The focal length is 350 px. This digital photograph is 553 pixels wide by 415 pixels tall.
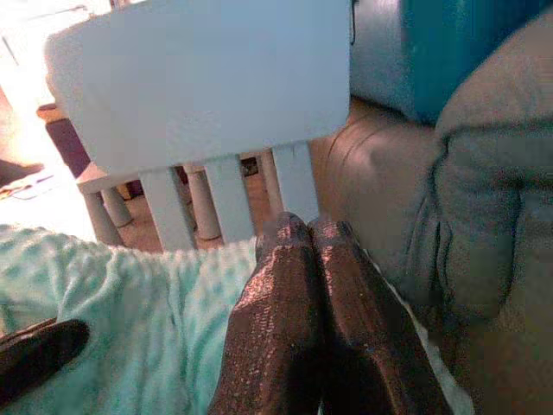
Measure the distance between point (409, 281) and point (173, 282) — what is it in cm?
22.6

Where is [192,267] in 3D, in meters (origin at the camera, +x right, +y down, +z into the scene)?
(-0.081, 0.059, 0.329)

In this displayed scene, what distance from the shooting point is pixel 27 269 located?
0.262m

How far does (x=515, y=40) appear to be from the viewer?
0.222 metres

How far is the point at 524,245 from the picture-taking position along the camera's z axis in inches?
9.82

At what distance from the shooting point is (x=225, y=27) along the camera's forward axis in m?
0.400

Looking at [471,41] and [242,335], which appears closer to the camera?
[242,335]

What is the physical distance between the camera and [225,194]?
48.8 centimetres

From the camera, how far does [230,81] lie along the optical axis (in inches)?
16.68

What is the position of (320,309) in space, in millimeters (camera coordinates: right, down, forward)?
(8, 19, 65)

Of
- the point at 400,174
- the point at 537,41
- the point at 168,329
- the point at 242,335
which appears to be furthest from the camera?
the point at 400,174

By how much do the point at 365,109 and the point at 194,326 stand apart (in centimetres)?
42.6

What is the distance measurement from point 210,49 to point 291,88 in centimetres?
10.6

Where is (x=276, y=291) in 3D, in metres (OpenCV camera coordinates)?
(0.000, 0.016, 0.065)

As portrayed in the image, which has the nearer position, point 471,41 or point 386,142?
point 471,41

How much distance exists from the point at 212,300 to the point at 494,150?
0.229 meters

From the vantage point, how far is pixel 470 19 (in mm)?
286

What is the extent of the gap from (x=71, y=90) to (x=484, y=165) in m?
0.479

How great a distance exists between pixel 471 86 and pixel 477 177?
0.060m

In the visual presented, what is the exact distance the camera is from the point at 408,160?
13.87 inches

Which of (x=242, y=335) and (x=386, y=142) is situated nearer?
(x=242, y=335)

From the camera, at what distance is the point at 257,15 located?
393 mm

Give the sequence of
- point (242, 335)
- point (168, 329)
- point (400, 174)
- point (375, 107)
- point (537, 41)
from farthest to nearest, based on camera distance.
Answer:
1. point (375, 107)
2. point (400, 174)
3. point (168, 329)
4. point (537, 41)
5. point (242, 335)
